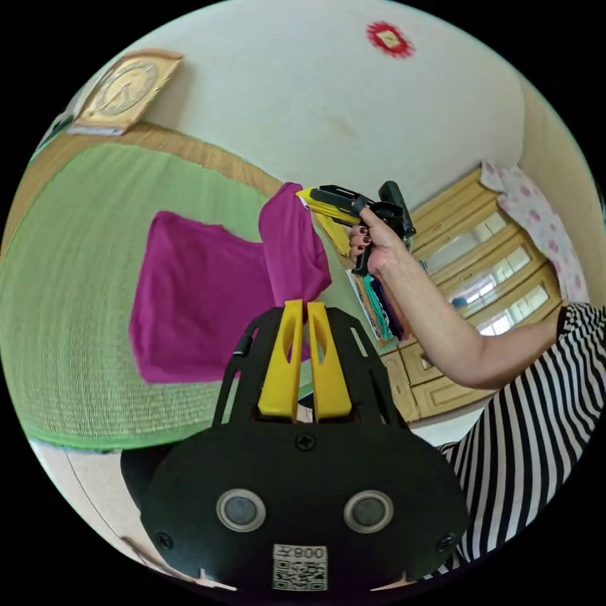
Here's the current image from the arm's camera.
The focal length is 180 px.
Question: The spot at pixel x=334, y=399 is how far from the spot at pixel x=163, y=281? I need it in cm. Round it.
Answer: 31 centimeters

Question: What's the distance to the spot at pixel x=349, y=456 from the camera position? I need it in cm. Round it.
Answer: 4 centimeters

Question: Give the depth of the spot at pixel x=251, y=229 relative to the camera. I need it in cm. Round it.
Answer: 50 centimeters

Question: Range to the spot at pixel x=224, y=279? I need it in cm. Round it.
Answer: 33 centimeters

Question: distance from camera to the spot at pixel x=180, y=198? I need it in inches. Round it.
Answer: 13 inches

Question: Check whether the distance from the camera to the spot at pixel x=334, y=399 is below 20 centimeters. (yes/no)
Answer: Yes

